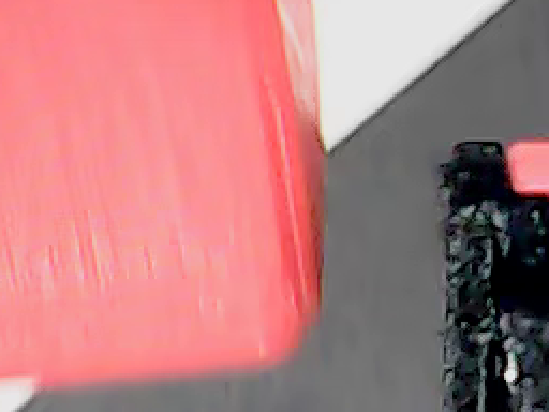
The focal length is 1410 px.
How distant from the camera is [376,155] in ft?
0.25

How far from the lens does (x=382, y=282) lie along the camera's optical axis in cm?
8.0

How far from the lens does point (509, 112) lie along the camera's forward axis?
0.245ft

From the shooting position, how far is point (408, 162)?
0.08 meters

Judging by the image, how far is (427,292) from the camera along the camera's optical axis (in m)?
0.08

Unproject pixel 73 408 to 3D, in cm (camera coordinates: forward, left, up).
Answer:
(8.6, 1.2, -1.2)

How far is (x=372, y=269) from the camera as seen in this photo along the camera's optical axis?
0.08m

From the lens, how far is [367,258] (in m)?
0.08

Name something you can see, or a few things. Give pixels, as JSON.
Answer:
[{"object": "red cube", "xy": [9, 26]}]

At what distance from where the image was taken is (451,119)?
0.246ft
